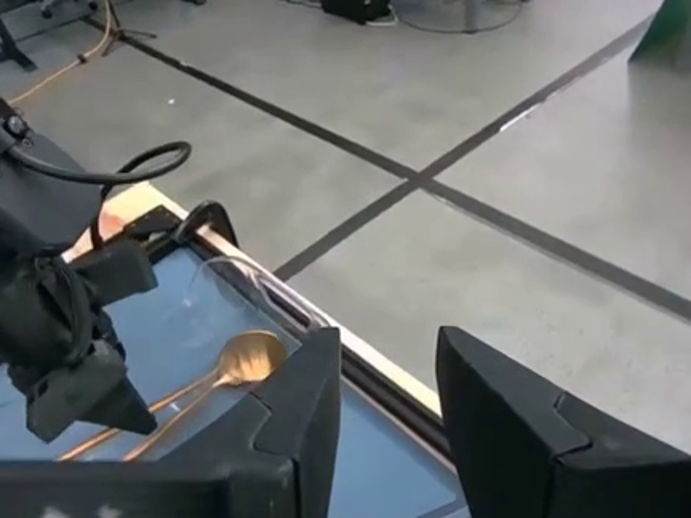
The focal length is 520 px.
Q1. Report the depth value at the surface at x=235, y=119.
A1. Roughly 8.7 ft.

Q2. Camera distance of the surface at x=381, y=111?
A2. The camera is 8.2 ft from the surface at x=381, y=111.

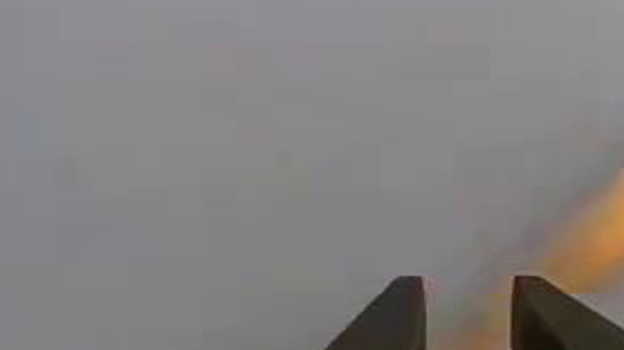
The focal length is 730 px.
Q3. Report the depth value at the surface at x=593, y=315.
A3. Roughly 0.3 ft.

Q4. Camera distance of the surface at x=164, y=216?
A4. The camera is 0.5 ft from the surface at x=164, y=216.

